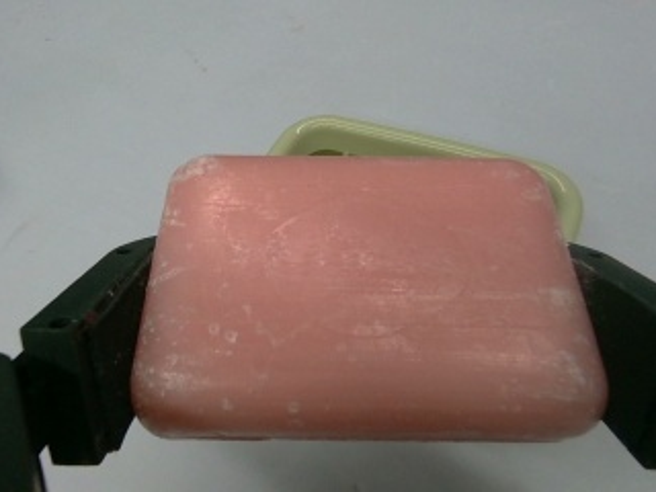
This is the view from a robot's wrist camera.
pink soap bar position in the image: <363, 298>
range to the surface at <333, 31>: 296 millimeters.
